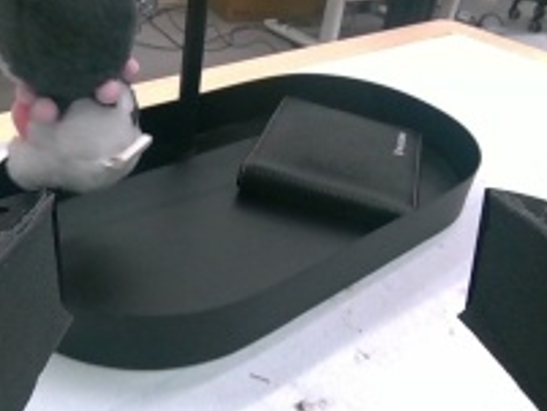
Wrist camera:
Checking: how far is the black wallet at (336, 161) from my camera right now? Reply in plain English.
In camera coordinates, the black wallet at (336, 161) has a depth of 35 centimetres.
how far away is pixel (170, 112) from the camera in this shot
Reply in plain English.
The camera is separated from pixel (170, 112) by 35 centimetres.
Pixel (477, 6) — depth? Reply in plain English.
From the viewpoint of this photo, pixel (477, 6) is 326 centimetres away.
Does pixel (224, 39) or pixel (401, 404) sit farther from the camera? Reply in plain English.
Of pixel (224, 39) and pixel (401, 404), the one with the larger depth is pixel (224, 39).
